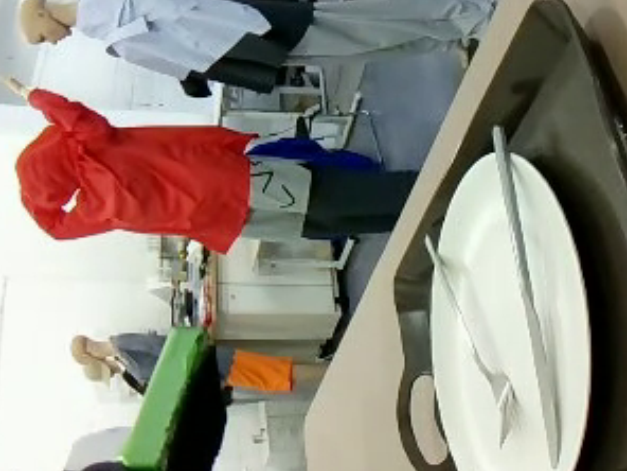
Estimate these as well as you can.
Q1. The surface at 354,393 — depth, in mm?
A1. Around 1011 millimeters.

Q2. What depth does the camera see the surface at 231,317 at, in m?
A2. Around 4.638 meters.

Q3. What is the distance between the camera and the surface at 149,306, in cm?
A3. Around 604.2 centimeters.

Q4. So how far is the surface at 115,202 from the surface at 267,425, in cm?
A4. Around 296.3 centimeters.

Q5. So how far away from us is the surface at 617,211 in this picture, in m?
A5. Around 0.401 meters.

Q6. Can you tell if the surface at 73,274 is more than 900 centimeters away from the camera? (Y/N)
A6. N.

